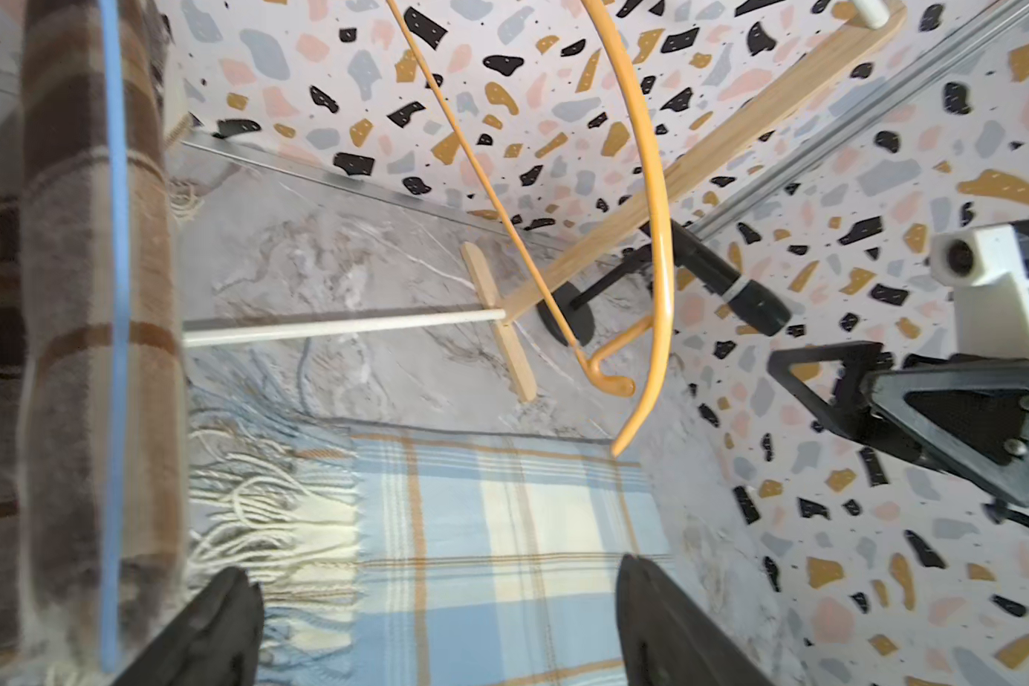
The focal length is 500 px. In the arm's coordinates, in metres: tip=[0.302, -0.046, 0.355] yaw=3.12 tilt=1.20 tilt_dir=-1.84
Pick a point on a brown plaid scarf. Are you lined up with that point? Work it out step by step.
Brown plaid scarf: at (59, 241)
Going straight down, the gripper lands at: (161, 679)
Error right in the picture ~ -0.104 m
Error up in the picture ~ 0.112 m
Picture right, in the arm's axes = (cos(yaw), sin(yaw)) = (cos(3.12), sin(3.12)) = (-1.000, 0.022)
Picture up, in the arm's axes = (-sin(yaw), cos(yaw)) = (-0.022, -1.000)
Move = error right * picture right + error up * picture up = -0.104 * (-1.000, 0.022) + 0.112 * (-0.022, -1.000) = (0.102, -0.114) m
Target = tip + move = (0.302, -0.046) + (0.102, -0.114) = (0.404, -0.160) m
Length of the move = sqrt(0.102**2 + (-0.114)**2) = 0.153 m
Lined up (within 0.02 m)? 0.153 >= 0.02, so no
